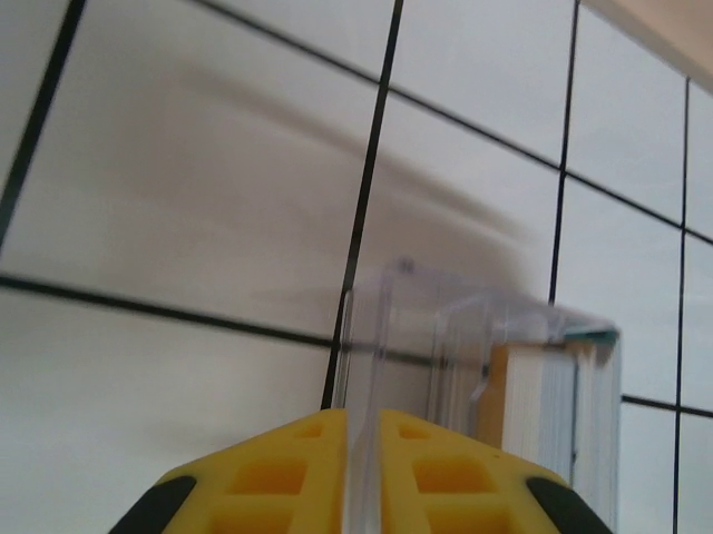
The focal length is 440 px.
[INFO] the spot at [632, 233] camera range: 0.228 meters
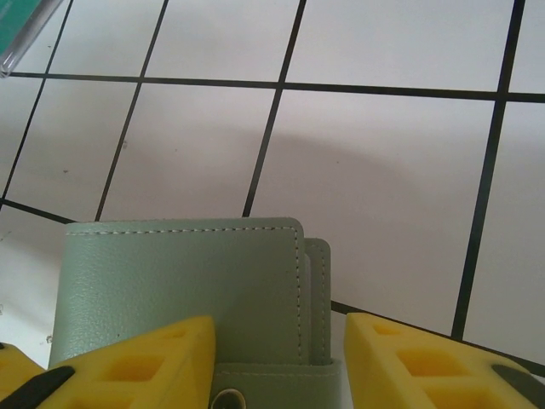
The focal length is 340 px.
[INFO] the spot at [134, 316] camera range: 0.088 meters
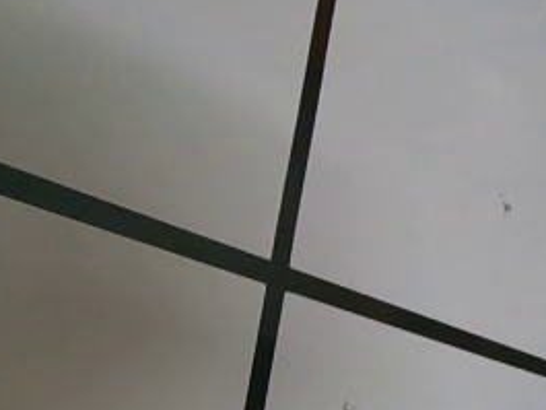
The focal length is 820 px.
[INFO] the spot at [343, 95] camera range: 0.148 meters
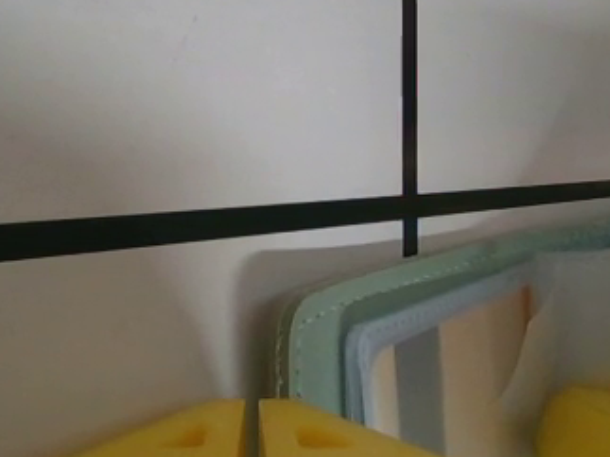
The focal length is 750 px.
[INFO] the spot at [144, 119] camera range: 0.087 meters
